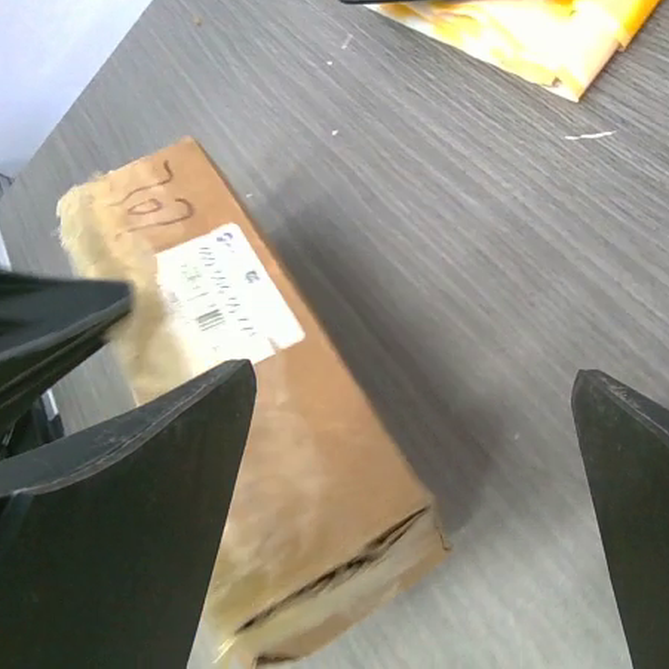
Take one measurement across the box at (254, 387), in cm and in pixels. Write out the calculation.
Actual size ≈ 21.5 cm
Endpoints: (166, 148), (343, 630)
Apparent size = √((343 − 166)² + (630 − 148)²) = 513 px
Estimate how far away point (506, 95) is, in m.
0.308
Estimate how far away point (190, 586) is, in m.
0.113
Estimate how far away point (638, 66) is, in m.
0.277
